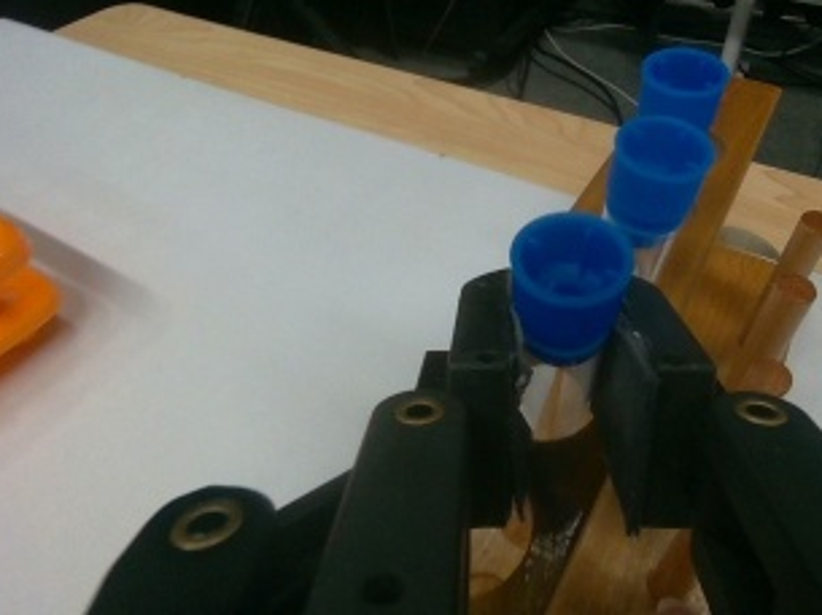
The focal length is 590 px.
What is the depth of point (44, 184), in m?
0.302
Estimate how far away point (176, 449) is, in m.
0.198
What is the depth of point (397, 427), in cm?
6.8
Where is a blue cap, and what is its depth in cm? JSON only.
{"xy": [572, 257], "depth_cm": 8.0}
